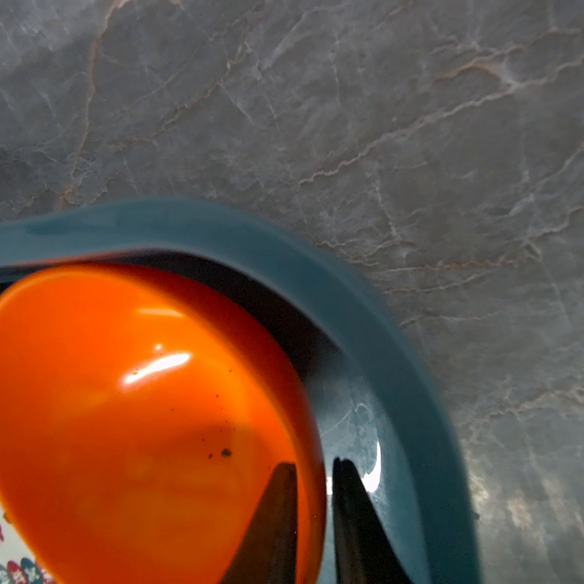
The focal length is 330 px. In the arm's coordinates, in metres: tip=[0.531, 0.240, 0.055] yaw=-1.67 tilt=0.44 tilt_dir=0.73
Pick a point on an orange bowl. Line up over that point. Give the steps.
Orange bowl: pixel (119, 404)
Spot straight below the gripper: (340, 410)
Offset right in the image: about -0.078 m
Offset up in the image: about 0.005 m
Image right, in the arm's axes = (cos(yaw), sin(yaw)) = (cos(-1.67), sin(-1.67)) = (-0.099, -0.995)
Image up, in the arm's axes = (-sin(yaw), cos(yaw)) = (0.995, -0.099)
Move = offset right * image right + offset up * image up = -0.078 * (-0.099, -0.995) + 0.005 * (0.995, -0.099) = (0.013, 0.077) m
Target = tip + move = (0.531, 0.240) + (0.013, 0.077) = (0.544, 0.317) m
Distance to move = sqrt(0.013^2 + 0.077^2) = 0.078 m
Already lined up (within 0.02 m)? 0.078 >= 0.02, so no
